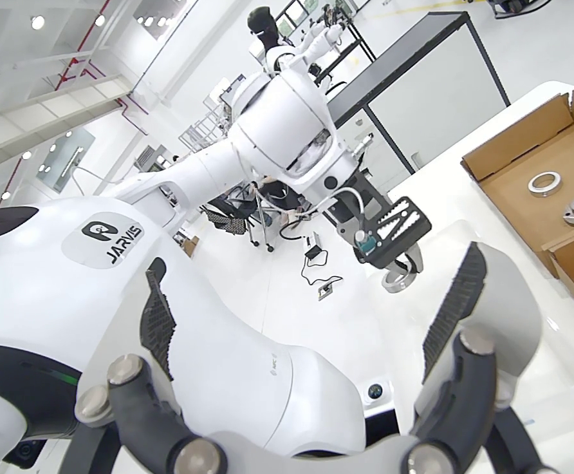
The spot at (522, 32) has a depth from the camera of 241.0 centimeters.
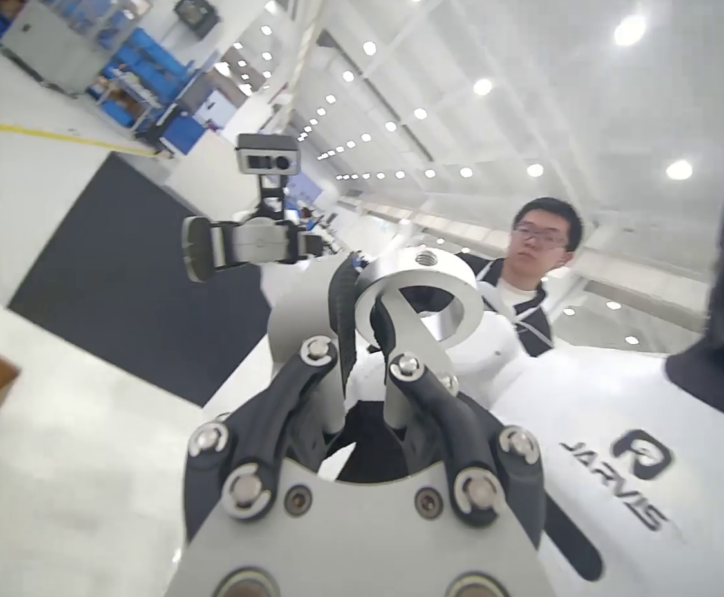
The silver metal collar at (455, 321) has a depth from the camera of 13.0 centimeters.
